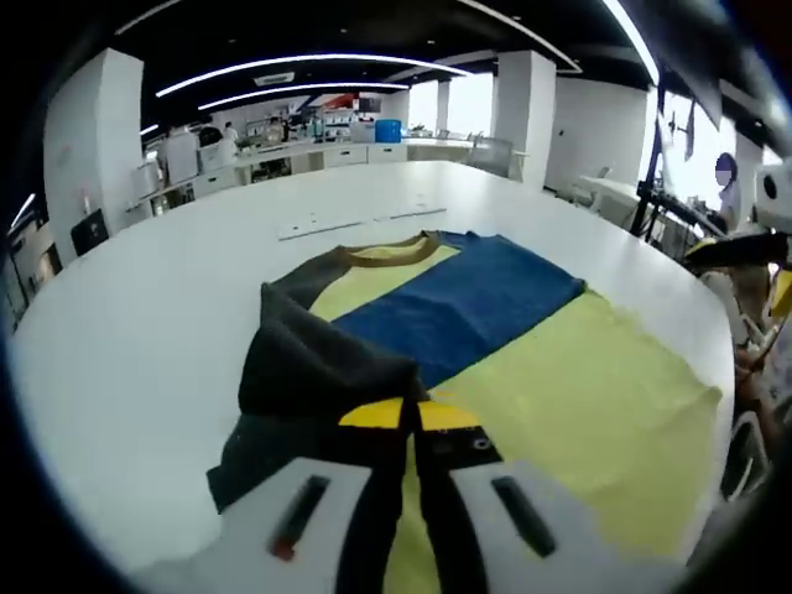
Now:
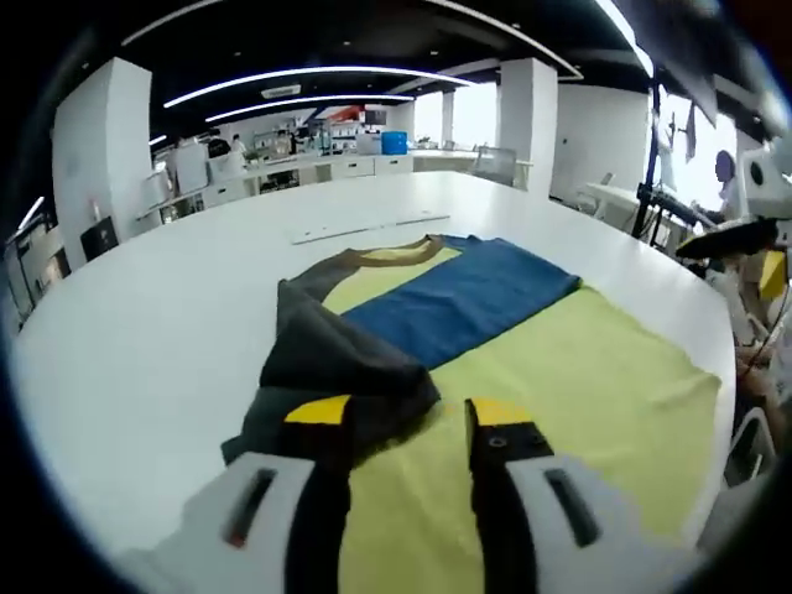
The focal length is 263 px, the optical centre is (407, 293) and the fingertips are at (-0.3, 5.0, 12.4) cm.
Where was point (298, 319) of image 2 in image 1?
[281, 330]
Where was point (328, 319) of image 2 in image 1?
[316, 328]
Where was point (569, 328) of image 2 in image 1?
[574, 337]
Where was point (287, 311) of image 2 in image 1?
[270, 319]
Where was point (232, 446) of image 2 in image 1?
[216, 476]
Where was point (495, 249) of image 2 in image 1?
[495, 247]
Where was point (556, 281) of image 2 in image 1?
[560, 285]
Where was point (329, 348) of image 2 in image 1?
[319, 362]
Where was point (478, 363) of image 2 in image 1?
[481, 378]
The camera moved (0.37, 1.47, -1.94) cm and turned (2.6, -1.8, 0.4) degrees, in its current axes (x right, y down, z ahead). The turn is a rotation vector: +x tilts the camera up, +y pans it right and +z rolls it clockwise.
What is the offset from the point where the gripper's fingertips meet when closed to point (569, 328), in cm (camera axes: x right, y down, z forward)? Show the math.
Same point in image 1: (574, 337)
Lens distortion: too large to triangulate
Estimated depth ≈ 21.3 cm
Right of the camera ≈ 15.4 cm
Down from the camera ≈ 3.3 cm
From the fingertips = (right, down, depth) - fingertips = (15.4, 3.3, 21.3) - (-0.3, 5.0, 12.4) = (15.7, -1.7, 8.9) cm
Between the fingers? no
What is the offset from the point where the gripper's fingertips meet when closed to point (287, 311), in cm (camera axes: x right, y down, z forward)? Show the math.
Same point in image 1: (270, 319)
Lens distortion: small
With the camera's turn undone = (270, 319) rotated by (-2.6, 1.8, -0.4) degrees = (280, 332)
Disparity in y = 332 - 311 = 21 px
Pixels from centre = 332 - 293 = 39 px
Depth = (focal length * move down - pixels from centre * move ahead) / disparity = (263 * 1.47 - 39 * (-1.94)) / 21 = (386.61 - (-75.66)) / 21 = 462.27 / 21 = 22.0 cm
Right of the camera ≈ -10.8 cm
Down from the camera ≈ 1.6 cm
From the fingertips = (right, down, depth) - fingertips = (-10.8, 1.6, 22.0) - (-0.3, 5.0, 12.4) = (-10.5, -3.4, 9.6) cm
Between the fingers? no
